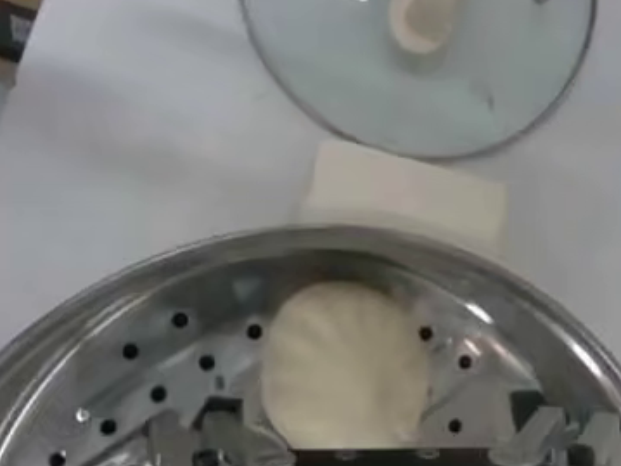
[INFO] spatial distance the surface at <616, 321> to the surface at <571, 330>: 0.242 m
[INFO] Euclidean the surface at <175, 291>–the surface at <533, 369>: 0.163 m
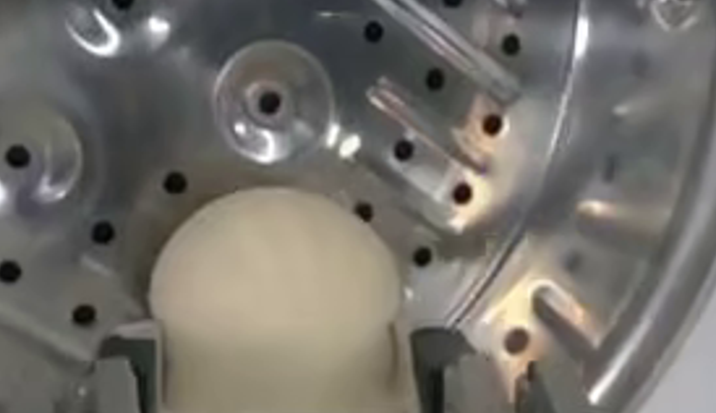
[INFO] spatial distance the surface at <432, 3> to the surface at <489, 30>: 0.020 m
[INFO] Euclidean the surface at <43, 105>–the surface at <604, 299>: 0.159 m
